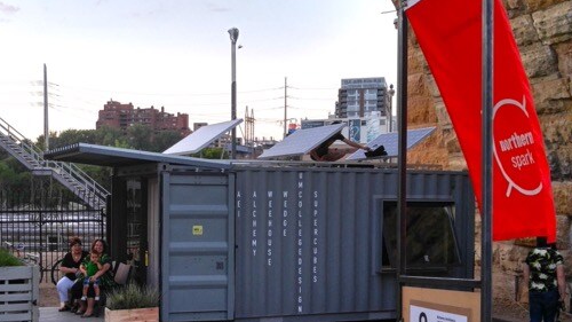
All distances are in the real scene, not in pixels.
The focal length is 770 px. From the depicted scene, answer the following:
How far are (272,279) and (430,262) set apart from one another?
2.77 meters

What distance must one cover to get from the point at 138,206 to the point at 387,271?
13.7 feet

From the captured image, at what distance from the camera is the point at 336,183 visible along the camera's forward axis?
40.1 feet

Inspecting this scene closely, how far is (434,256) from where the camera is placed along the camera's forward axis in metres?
12.8

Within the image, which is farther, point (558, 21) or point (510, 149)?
point (558, 21)

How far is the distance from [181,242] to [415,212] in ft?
13.1

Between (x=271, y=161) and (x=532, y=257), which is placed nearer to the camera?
(x=532, y=257)

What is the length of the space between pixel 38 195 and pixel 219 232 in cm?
4336

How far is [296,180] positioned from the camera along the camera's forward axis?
11967 millimetres

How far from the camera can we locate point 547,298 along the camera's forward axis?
10.7 meters

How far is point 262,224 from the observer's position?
11748mm

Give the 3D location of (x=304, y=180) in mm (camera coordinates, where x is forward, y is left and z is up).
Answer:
(12006, -293, -302)

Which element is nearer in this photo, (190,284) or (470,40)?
(470,40)

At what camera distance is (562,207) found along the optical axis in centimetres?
1377

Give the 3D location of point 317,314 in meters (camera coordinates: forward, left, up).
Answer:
(12.00, -0.49, -2.38)

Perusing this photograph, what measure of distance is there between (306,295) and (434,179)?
294 centimetres

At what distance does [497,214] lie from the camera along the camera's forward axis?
522 cm

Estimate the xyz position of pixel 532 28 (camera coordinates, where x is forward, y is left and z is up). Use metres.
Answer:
(13.07, -4.15, 2.24)

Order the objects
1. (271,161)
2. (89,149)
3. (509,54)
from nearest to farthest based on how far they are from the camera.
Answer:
1. (509,54)
2. (89,149)
3. (271,161)

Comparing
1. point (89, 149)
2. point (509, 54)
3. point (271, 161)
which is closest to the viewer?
point (509, 54)

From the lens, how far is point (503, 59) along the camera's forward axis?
520 cm

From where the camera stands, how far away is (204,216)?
1139cm

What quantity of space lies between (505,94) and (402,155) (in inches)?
48.5
